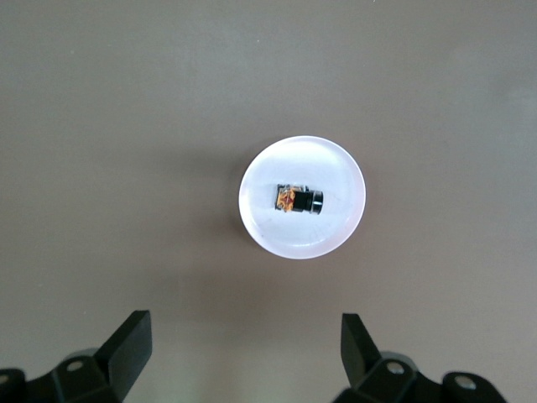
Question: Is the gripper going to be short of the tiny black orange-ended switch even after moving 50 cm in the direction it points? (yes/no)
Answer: no

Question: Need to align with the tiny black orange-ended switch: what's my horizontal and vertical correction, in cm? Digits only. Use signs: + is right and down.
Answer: [4.7, -3.3]

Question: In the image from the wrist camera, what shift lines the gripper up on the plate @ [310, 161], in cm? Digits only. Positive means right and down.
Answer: [7.2, -8.3]

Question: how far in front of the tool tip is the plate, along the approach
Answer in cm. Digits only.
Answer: 31.8

